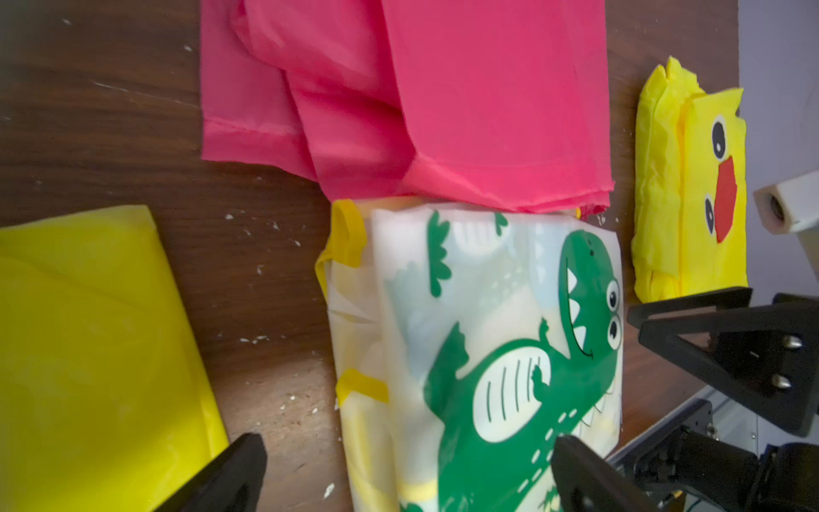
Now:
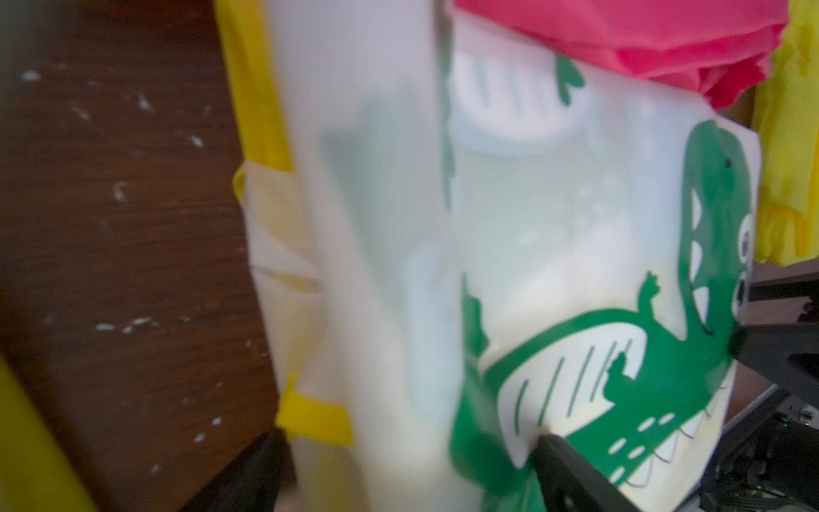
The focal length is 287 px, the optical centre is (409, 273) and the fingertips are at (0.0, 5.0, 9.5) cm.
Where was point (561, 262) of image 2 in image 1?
[497, 314]
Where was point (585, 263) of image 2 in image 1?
[508, 314]
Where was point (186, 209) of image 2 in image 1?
[289, 278]
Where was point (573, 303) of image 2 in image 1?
[505, 335]
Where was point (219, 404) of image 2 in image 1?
[295, 387]
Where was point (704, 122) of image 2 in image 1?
[575, 231]
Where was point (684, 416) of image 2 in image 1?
[583, 411]
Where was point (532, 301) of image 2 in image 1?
[485, 335]
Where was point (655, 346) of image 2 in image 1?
[555, 362]
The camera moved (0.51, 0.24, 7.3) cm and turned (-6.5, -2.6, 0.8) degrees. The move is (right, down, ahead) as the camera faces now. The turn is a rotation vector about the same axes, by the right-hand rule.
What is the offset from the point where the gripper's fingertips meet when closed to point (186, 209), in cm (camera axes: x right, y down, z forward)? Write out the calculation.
Match in image 1: (289, 278)
Lens distortion: small
Corrected for the turn = (289, 278) rotated by (6.5, 2.6, -0.8) degrees = (303, 247)
Disparity in x = 303 − 186 = 117 px
Pixels from centre = 303 − 409 = -106 px
Depth = (focal length × move right − pixels from centre × move ahead) ÷ disparity = (287 × 0.51 − (-106) × 7.3) ÷ 117 = (146.37 − (-773.8)) ÷ 117 = 920.17 ÷ 117 = 7.9 cm
Right of the camera = (x − centre x) × depth ÷ focal length = (186 − 409) × 7.9 ÷ 287 = -6.1 cm
Down from the camera = (y − centre y) × depth ÷ focal length = (209 − 273) × 7.9 ÷ 287 = -1.8 cm
From the fingertips = (right, down, depth) − fingertips = (-6.1, -1.8, 7.9) − (0.0, 5.0, 9.5) = (-6.1, -6.8, -1.6) cm
Between the fingers? no
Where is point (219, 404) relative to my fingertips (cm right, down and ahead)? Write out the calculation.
Match in image 1: (295, 387)
Lens distortion: small
Corrected for the turn = (295, 387) rotated by (6.5, 2.6, -0.8) degrees = (315, 351)
Disparity in x = 315 − 219 = 96 px
Pixels from centre = 315 − 409 = -94 px
Depth = (focal length × move right − pixels from centre × move ahead) ÷ disparity = (287 × 0.51 − (-94) × 7.3) ÷ 96 = (146.37 − (-686.2)) ÷ 96 = 832.57 ÷ 96 = 8.7 cm
Right of the camera ≈ -5.8 cm
Down from the camera ≈ 3.7 cm
From the fingertips = (right, down, depth) − fingertips = (-5.8, 3.7, 8.7) − (0.0, 5.0, 9.5) = (-5.8, -1.3, -0.8) cm
Between the fingers? no
